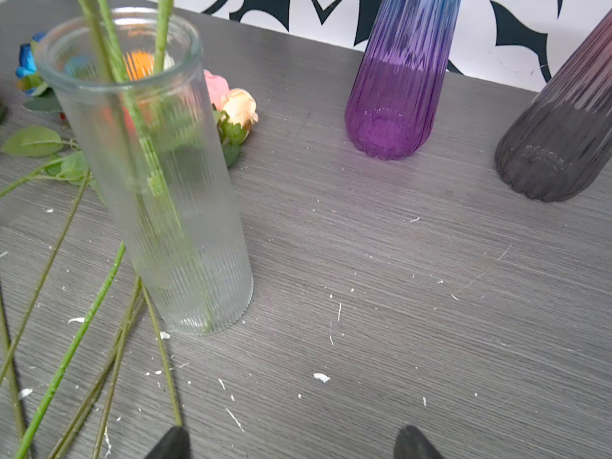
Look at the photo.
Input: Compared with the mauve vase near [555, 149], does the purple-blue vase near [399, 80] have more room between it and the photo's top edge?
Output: no
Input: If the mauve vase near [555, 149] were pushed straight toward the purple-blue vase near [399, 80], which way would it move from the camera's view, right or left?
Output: left
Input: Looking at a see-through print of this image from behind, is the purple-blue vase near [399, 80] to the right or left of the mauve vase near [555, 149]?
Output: right
